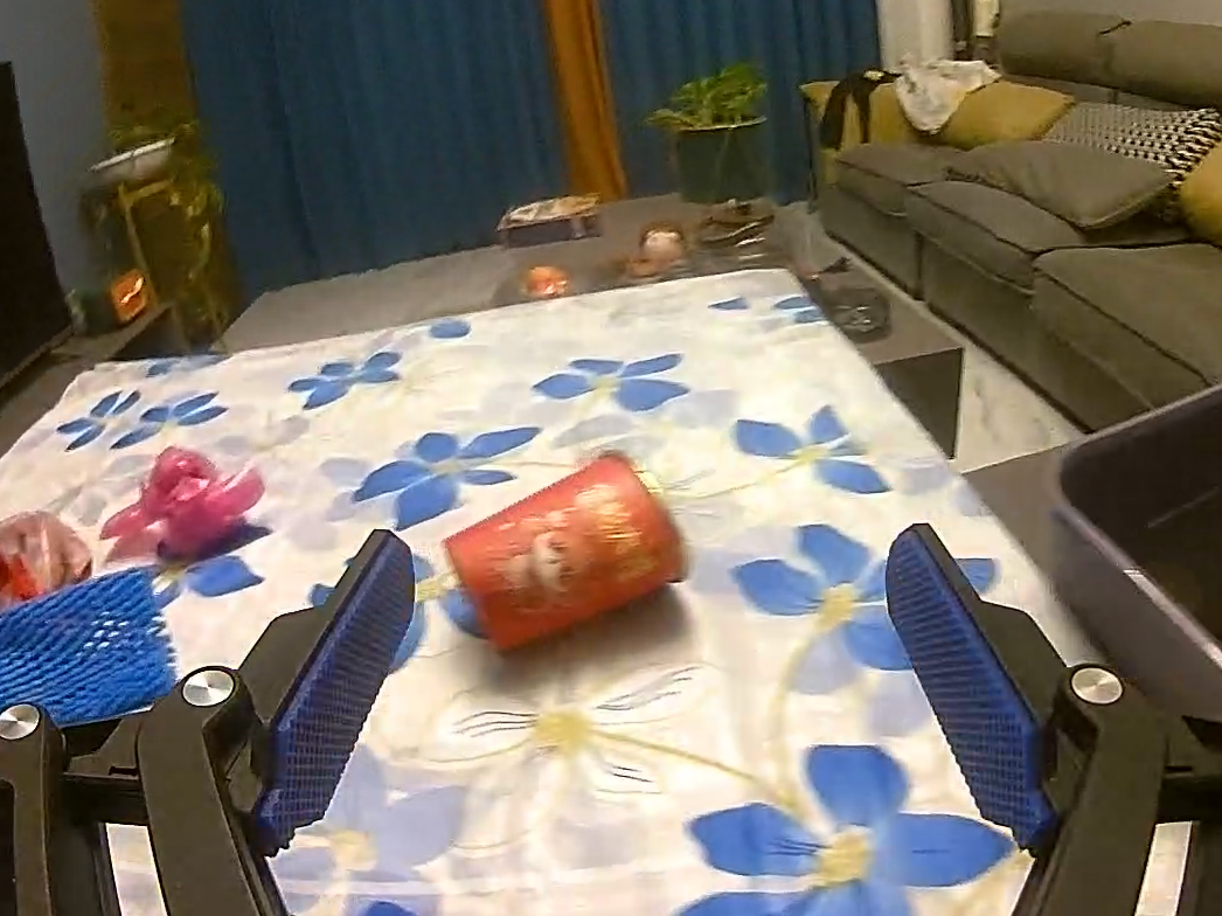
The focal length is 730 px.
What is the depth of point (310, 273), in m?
3.26
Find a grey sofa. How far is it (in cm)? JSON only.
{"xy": [1177, 226], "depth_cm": 141.0}
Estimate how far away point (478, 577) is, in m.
0.26
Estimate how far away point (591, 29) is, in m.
3.00
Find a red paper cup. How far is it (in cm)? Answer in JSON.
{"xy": [570, 564], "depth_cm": 26.6}
